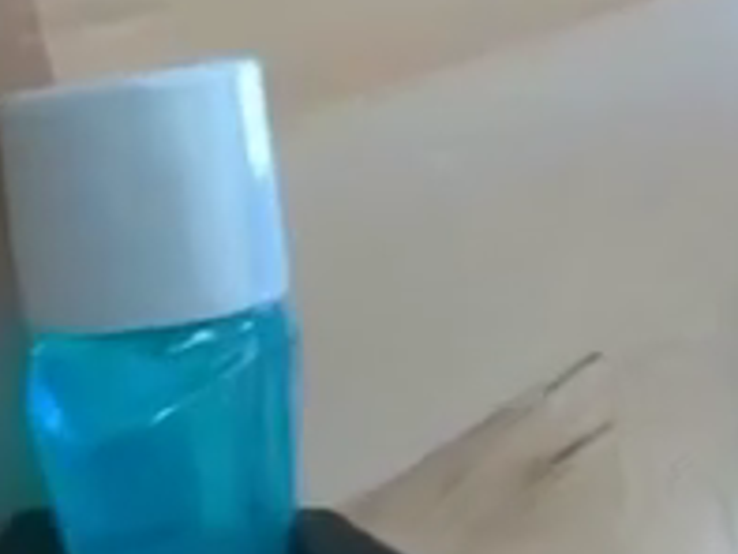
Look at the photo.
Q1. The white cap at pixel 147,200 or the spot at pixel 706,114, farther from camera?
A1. The spot at pixel 706,114

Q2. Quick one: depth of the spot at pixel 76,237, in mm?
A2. 79 mm

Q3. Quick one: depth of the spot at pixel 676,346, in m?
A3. 0.15 m

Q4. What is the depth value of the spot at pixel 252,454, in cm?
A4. 9 cm

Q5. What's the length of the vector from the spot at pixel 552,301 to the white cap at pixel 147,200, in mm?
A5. 62 mm

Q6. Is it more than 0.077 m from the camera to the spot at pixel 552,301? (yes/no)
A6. Yes

